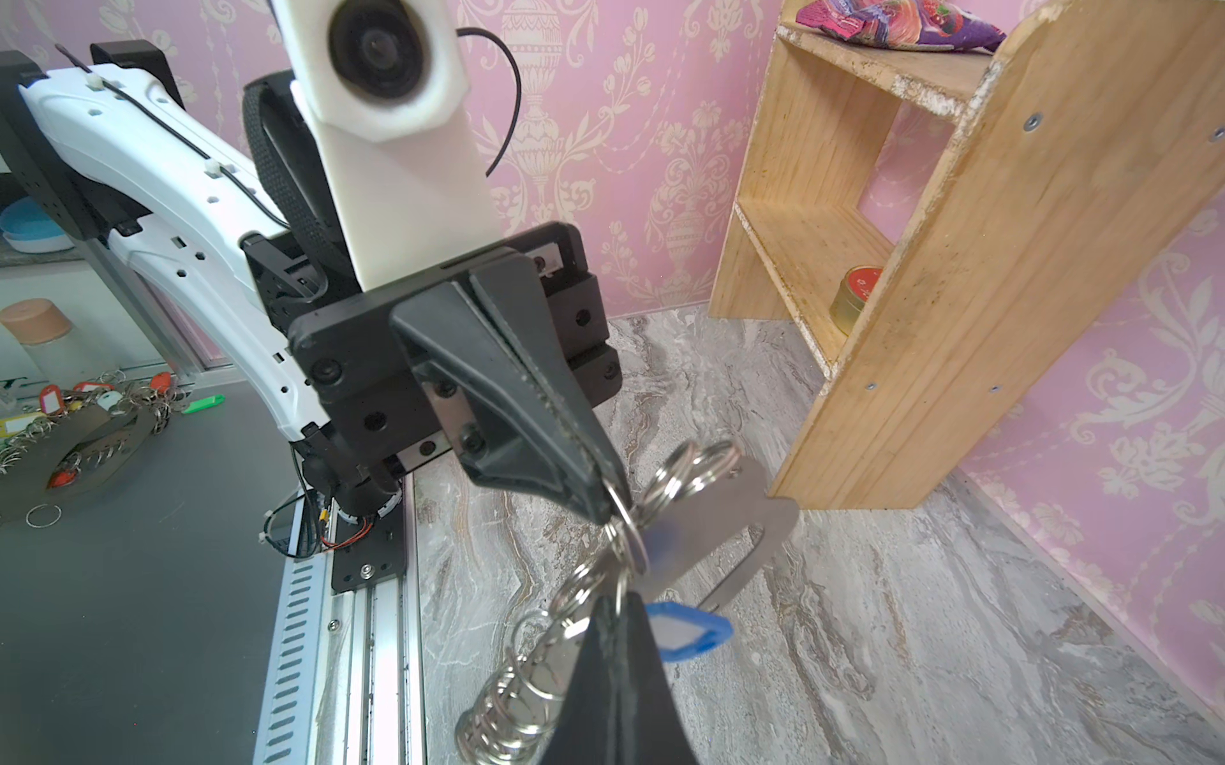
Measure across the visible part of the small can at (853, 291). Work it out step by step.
Real size ≈ 7.1 cm
Edges: (836, 326), (867, 266)
Apparent size = sqrt((867 - 836)^2 + (326 - 266)^2) = 68 px
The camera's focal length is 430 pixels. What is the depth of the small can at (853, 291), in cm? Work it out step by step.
Distance = focal length * real size / apparent size = 430 * 7.1 / 68 = 44.9 cm
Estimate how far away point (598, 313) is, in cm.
17.3
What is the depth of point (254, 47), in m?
0.48
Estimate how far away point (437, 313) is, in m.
0.12
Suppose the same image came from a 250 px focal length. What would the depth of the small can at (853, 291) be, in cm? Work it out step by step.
Distance = focal length * real size / apparent size = 250 * 7.1 / 68 = 26.1 cm
